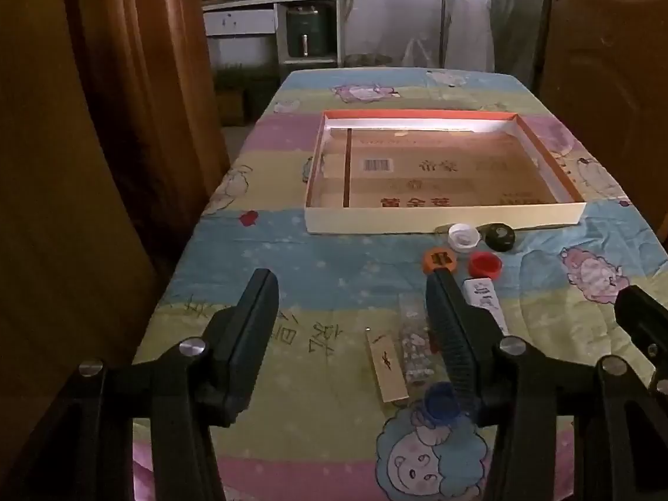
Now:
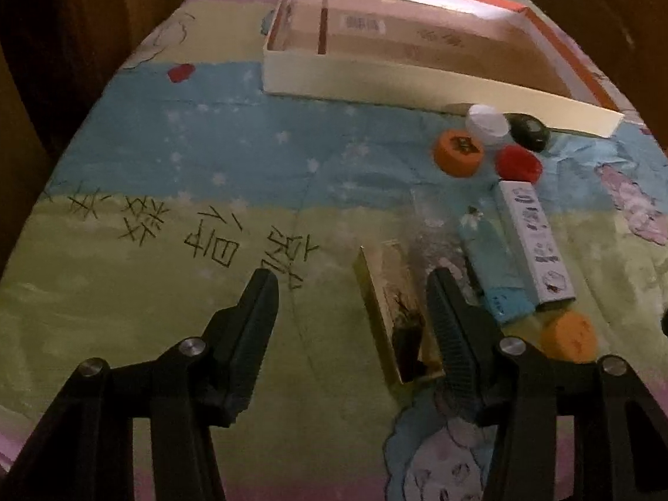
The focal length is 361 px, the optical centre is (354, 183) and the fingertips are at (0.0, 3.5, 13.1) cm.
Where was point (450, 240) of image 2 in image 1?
[421, 323]
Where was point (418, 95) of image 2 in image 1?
[412, 225]
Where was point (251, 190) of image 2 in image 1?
[303, 299]
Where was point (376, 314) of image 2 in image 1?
[374, 370]
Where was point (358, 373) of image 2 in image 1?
[364, 402]
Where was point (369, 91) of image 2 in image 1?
[378, 228]
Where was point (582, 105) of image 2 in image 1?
[544, 206]
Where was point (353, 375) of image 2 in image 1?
[361, 403]
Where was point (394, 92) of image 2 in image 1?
[396, 226]
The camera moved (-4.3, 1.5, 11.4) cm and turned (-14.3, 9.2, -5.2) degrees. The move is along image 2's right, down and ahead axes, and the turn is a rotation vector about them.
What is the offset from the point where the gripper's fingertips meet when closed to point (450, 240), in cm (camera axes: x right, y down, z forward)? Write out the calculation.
In image 1: (421, 323)
Lens distortion: small
Without the rotation = (421, 323) rotated by (14.3, -9.2, 5.2) degrees = (352, 228)
Parallax in x = 352 - 450 = -98 px
Pixels from centre = 352 - 354 = -2 px
Depth = (focal length · move right - pixels from centre · move ahead) / parallax = (361 · (-4.3) - (-2) · 11.4) / (-98) = (-1552.3 - (-22.8)) / (-98) = -1529.5 / (-98) = 15.6 cm
Right of the camera ≈ 4.3 cm
Down from the camera ≈ 2.6 cm
Offset = (right, down, depth) - fingertips = (4.3, 2.6, 15.6) - (0.0, 3.5, 13.1) = (4.3, -0.9, 2.5) cm
Between the fingers? no
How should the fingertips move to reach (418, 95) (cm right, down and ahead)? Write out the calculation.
In image 1: (412, 225)
Lens distortion: small
Without the rotation = (412, 225) rotated by (14.3, -9.2, 5.2) degrees = (353, 137)
Parallax in x = 353 - 418 = -65 px
Pixels from centre = 353 - 354 = -1 px
Depth = (focal length · move right - pixels from centre · move ahead) / parallax = (361 · (-4.3) - (-1) · 11.4) / (-65) = (-1552.3 - (-11.4)) / (-65) = -1540.9 / (-65) = 23.7 cm
Right of the camera ≈ 4.3 cm
Down from the camera ≈ -5.9 cm
Offset = (right, down, depth) - fingertips = (4.3, -5.9, 23.7) - (0.0, 3.5, 13.1) = (4.3, -9.4, 10.6) cm
Between the fingers? no
